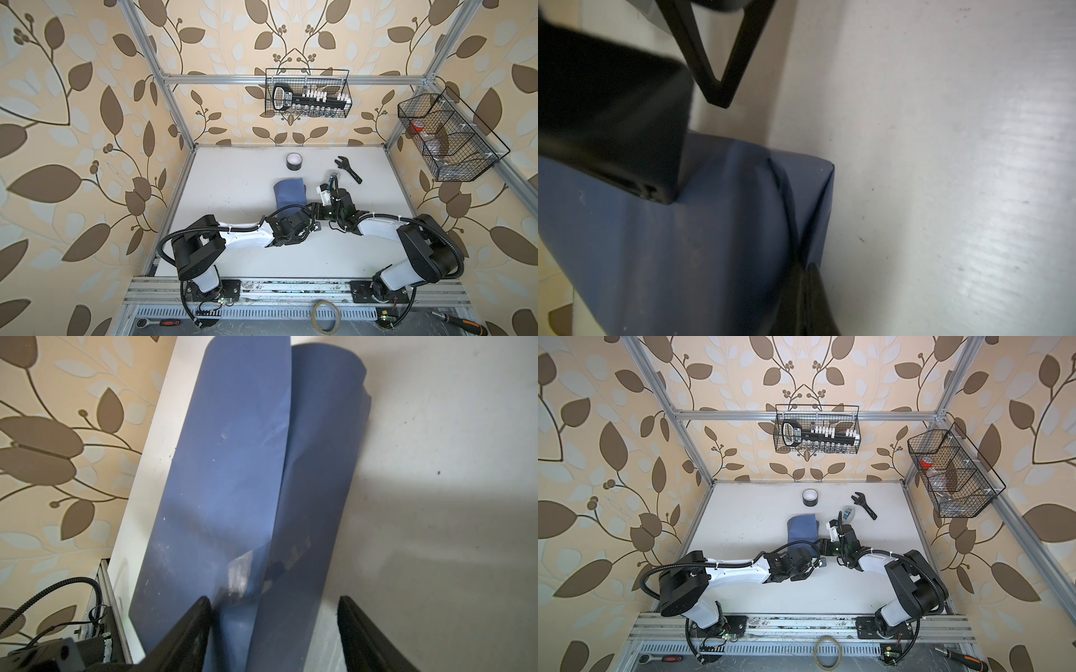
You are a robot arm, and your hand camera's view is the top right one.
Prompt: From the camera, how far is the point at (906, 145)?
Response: 11 cm.

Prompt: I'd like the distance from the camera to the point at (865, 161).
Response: 12 cm.

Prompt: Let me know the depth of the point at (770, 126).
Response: 16 cm.

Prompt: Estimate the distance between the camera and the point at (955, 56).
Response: 10 cm.

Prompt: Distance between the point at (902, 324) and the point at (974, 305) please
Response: 4 cm.

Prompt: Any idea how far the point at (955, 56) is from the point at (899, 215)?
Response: 9 cm.

